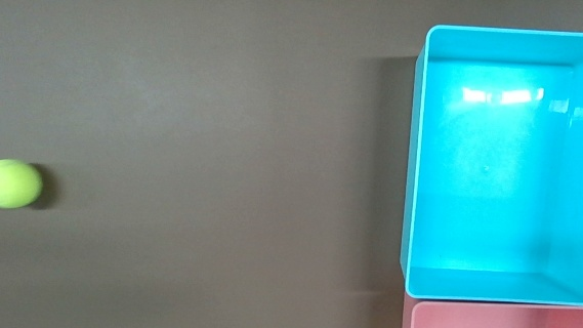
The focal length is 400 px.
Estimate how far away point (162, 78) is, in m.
0.548
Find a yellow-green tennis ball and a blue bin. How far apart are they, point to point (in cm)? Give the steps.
Yellow-green tennis ball: at (22, 185), depth: about 53.2 cm
Blue bin: at (519, 111), depth: about 55.5 cm
Gap across the image: about 69.3 cm
Depth gap = 55.5 - 53.2 = 2.3 cm
Total distance = sqrt(gap across the image^2 + depth gap^2) = sqrt(69.3^2 + 2.3^2) = 69.3 cm
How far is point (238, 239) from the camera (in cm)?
58.4
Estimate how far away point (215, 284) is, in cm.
59.6
